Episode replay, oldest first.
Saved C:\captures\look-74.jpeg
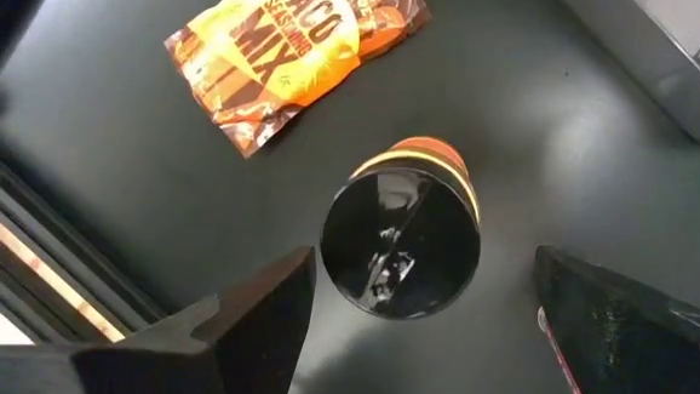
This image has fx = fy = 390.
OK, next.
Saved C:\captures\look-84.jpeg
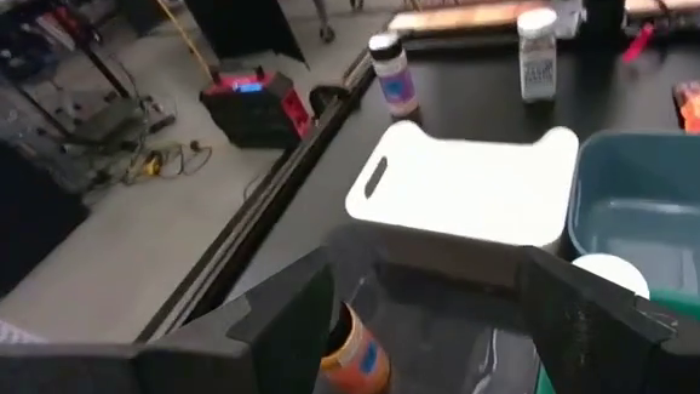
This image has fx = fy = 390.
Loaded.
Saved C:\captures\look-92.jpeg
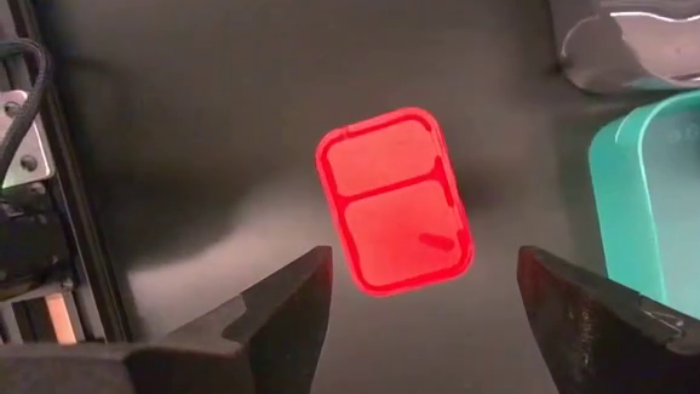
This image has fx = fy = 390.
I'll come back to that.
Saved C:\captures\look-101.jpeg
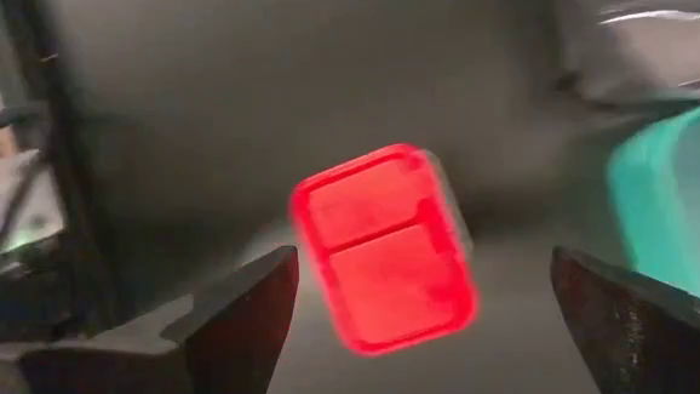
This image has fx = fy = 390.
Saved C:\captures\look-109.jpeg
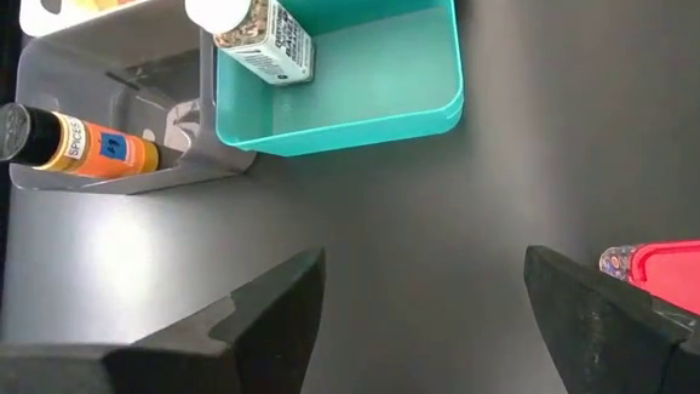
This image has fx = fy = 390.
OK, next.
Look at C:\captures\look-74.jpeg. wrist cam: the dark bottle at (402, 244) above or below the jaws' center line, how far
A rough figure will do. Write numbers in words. up one centimetre
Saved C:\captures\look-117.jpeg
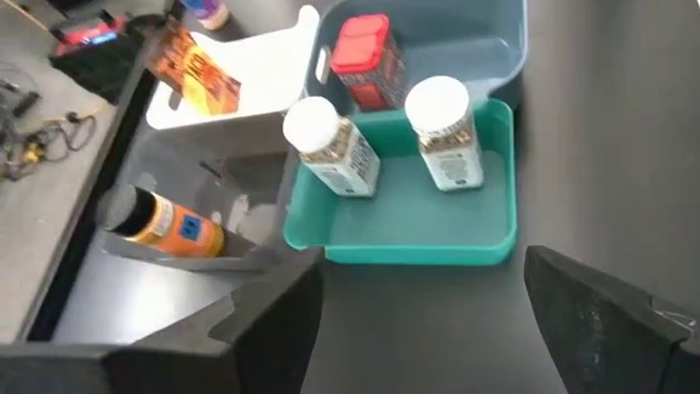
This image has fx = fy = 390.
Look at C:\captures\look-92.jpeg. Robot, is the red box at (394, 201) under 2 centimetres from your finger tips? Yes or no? no
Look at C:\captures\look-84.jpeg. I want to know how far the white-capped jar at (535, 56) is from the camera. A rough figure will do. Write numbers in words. forty-eight centimetres
